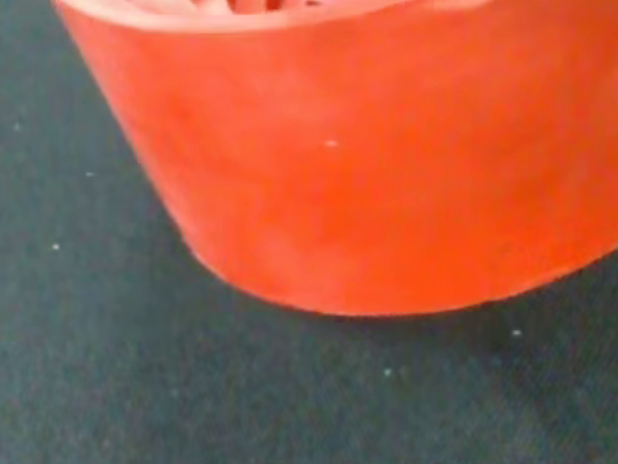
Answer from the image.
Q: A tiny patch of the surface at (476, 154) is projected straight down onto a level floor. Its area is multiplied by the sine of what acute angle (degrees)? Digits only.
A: 2
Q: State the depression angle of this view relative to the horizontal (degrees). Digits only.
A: 44
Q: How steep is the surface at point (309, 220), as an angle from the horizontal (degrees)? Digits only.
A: 88
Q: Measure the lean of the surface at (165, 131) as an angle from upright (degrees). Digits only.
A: 0
